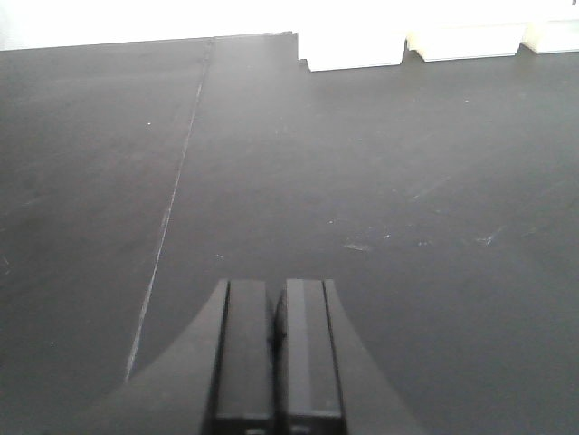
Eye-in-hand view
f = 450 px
Seen from the camera, pixel (346,235) lies at a depth of 34cm.
Seen from the camera, pixel (436,144) lies at a depth of 43cm.
Seen from the camera, pixel (294,252) lies at a depth of 33cm.
Seen from the camera, pixel (384,210) lies at a depth of 36cm.
Seen from the camera, pixel (532,393) lies at a depth of 23cm.
Seen from the camera, pixel (217,218) lies at a depth of 36cm.
The z-distance from the camera to pixel (153,299) is 30cm.
